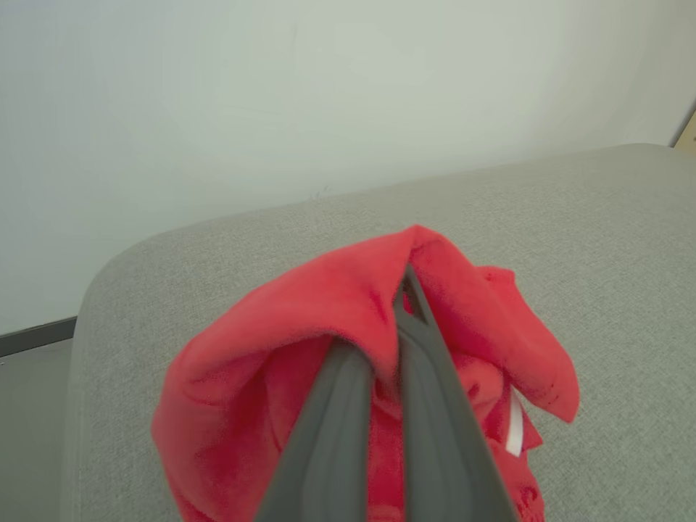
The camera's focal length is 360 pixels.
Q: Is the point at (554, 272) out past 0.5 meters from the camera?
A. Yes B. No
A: B.
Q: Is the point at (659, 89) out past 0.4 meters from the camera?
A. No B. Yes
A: B.
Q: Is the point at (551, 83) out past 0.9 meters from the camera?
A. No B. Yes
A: A.
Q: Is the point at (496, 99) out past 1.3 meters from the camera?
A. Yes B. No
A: B.
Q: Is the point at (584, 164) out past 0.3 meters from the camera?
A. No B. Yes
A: B.
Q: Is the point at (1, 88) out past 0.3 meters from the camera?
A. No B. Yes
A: B.
